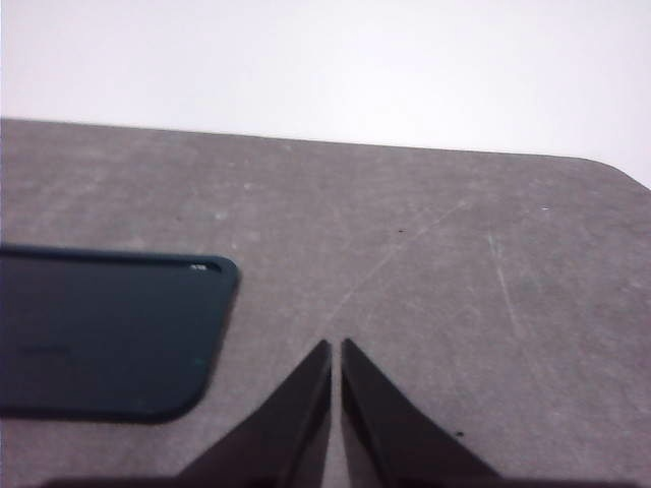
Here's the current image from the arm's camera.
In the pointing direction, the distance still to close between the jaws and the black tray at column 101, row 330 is 16.4cm.
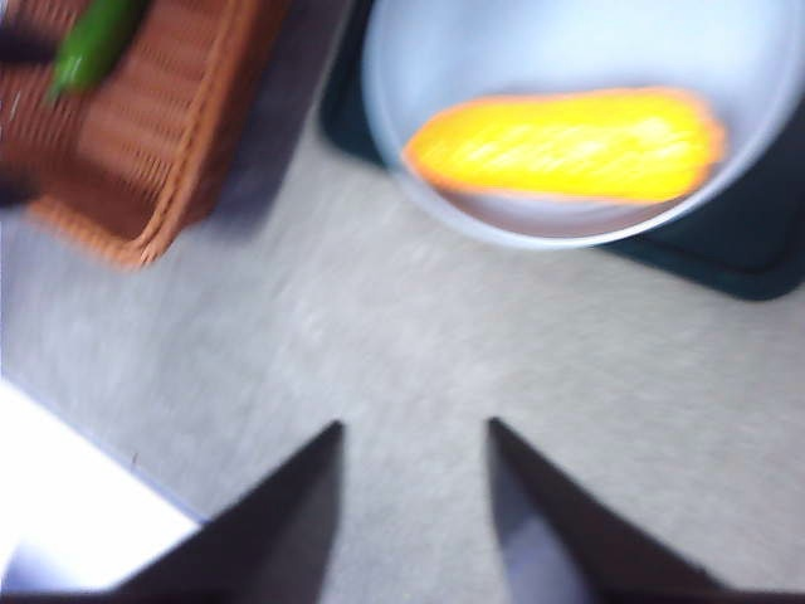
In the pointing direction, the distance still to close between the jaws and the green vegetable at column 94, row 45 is 30.4cm.
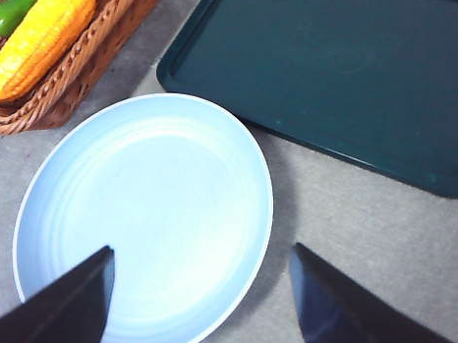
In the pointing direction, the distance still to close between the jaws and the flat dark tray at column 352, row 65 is 23.6cm.
